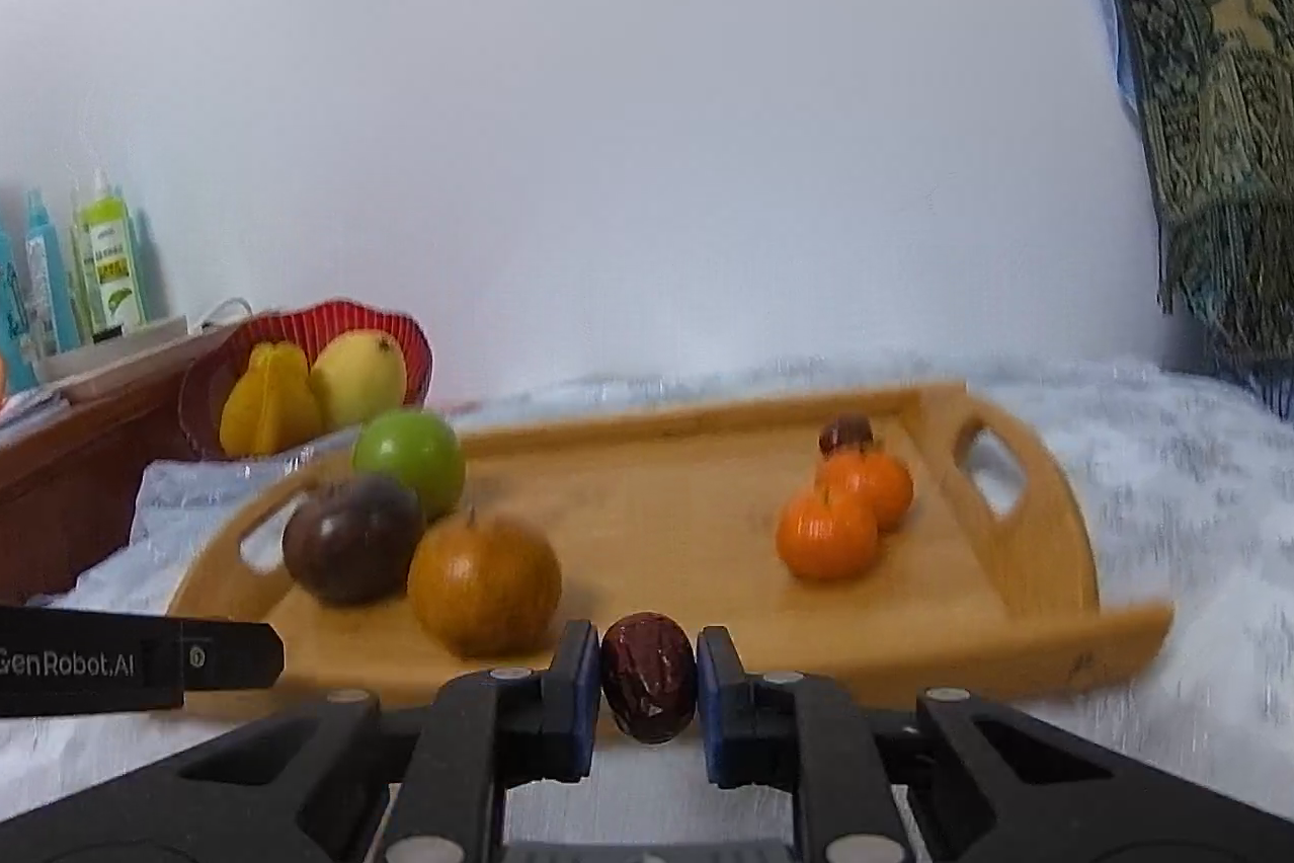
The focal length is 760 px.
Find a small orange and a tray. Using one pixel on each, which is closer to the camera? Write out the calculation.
Small orange: pixel (868, 472), depth ≈ 29.2 cm
Tray: pixel (659, 508), depth ≈ 35.5 cm
Comparison: 29.2 < 35.5
Closer to the camera: small orange
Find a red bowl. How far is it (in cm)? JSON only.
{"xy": [210, 380], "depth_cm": 56.2}
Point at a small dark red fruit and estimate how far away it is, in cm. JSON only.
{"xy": [648, 663], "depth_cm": 13.5}
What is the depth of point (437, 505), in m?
0.36
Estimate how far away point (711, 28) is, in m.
0.63
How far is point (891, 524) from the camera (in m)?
0.29
